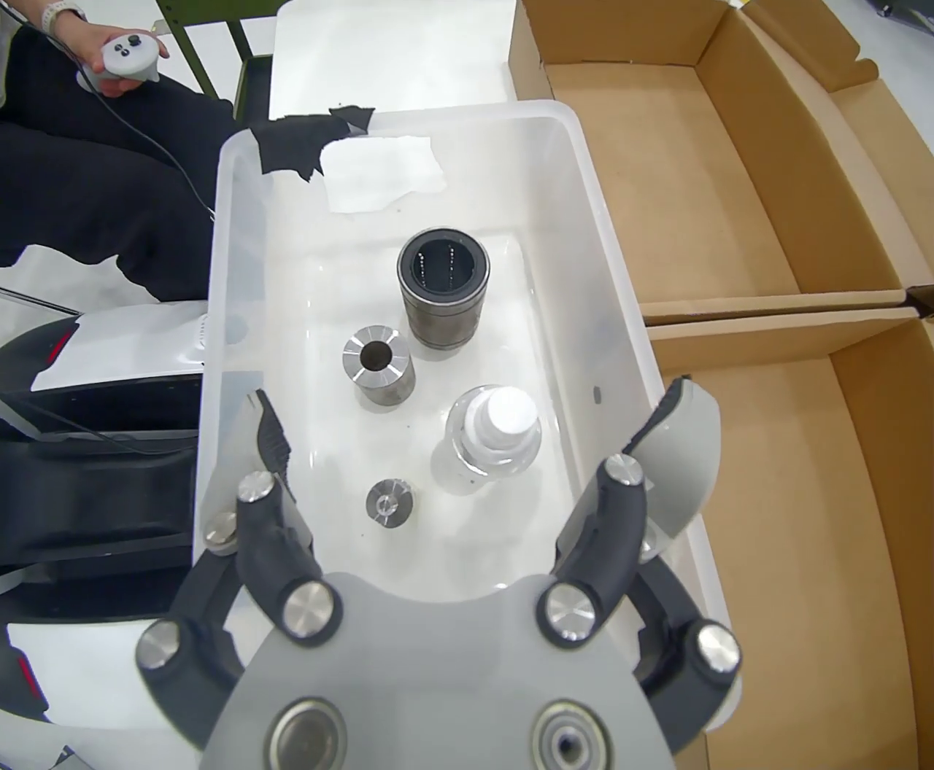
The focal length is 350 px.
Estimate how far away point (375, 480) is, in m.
0.228
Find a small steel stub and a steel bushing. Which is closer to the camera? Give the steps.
Small steel stub: at (390, 501), depth ≈ 18.1 cm
Steel bushing: at (378, 364), depth ≈ 20.8 cm
Depths: 18.1 < 20.8
Closer: small steel stub
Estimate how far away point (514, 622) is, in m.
0.056
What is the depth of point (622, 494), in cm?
7.9
